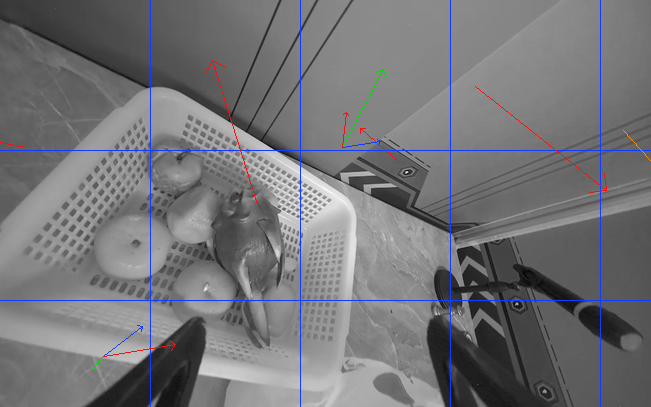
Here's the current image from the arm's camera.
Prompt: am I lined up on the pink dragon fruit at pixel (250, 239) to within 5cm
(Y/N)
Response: N.

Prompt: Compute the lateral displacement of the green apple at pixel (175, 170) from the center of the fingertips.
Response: Left by 18.7cm.

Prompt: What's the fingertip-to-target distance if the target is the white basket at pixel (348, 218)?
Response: 31.3cm.

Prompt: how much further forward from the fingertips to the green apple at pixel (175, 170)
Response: 21.9cm.

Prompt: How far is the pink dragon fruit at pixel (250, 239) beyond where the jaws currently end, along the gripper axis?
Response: 15.9cm.

